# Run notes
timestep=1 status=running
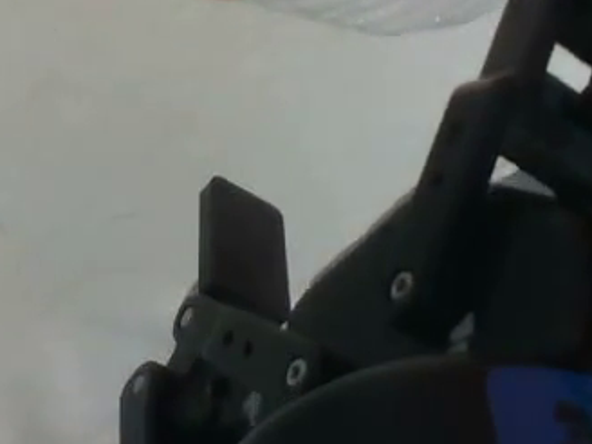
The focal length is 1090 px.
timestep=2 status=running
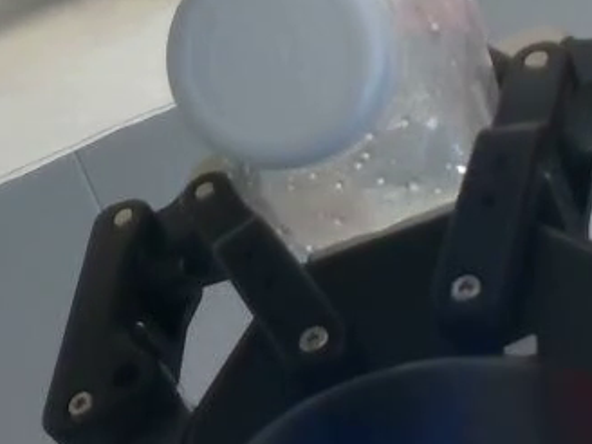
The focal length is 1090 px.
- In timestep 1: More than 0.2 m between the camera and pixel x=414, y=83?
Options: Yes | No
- Yes
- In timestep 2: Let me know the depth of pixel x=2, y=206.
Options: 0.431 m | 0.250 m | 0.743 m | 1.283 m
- 1.283 m
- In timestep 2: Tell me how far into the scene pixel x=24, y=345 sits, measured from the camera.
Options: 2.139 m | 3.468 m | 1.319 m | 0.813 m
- 1.319 m
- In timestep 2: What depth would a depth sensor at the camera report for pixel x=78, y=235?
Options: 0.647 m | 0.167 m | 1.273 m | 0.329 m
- 1.273 m
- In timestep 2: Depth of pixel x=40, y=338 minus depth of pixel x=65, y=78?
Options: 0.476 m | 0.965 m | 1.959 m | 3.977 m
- 0.965 m
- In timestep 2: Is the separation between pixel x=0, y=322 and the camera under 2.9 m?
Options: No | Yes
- Yes
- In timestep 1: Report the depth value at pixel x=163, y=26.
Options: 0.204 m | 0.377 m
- 0.377 m
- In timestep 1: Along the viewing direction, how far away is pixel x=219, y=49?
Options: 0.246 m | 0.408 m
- 0.408 m
